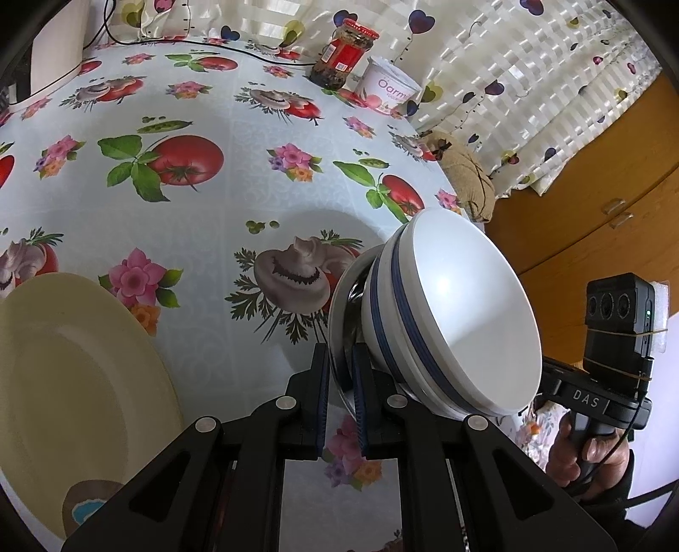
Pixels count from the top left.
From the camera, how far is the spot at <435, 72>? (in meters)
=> The camera is 0.383m from the spot at <435, 72>.
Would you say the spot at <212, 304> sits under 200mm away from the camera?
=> yes
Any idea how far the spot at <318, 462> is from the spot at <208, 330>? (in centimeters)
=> 10.5cm
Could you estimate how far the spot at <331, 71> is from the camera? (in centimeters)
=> Maybe 32.0cm.
